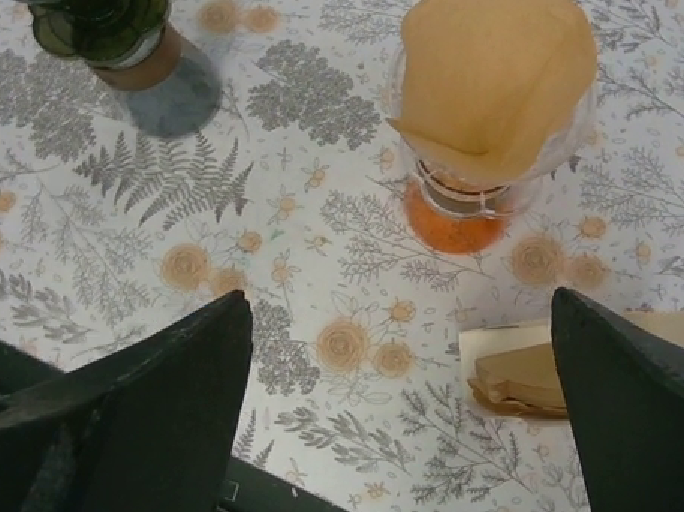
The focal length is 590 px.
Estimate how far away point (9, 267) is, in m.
0.487
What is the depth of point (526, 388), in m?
0.390
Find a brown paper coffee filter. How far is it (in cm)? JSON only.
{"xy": [500, 51], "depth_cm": 31.8}
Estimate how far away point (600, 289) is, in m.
0.475
